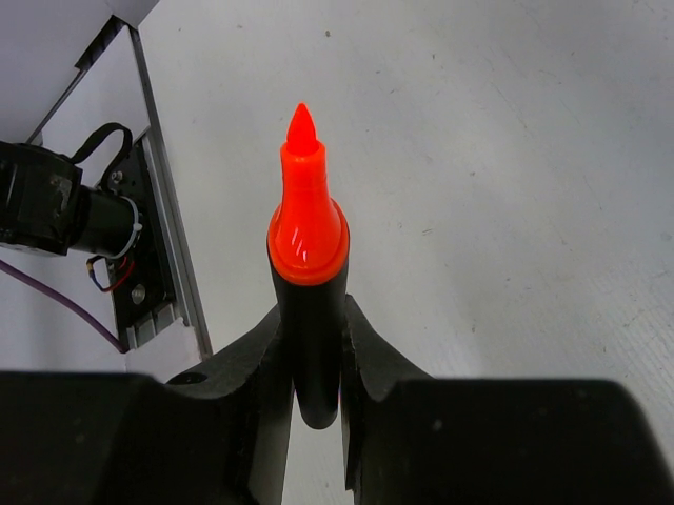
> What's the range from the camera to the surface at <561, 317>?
215 millimetres or so.
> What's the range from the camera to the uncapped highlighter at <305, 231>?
76 millimetres or so.
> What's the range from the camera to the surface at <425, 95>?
283 millimetres or so.
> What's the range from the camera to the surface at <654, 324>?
194 millimetres or so.
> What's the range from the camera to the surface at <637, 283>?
200 millimetres or so.
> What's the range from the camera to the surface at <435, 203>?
265 millimetres or so.
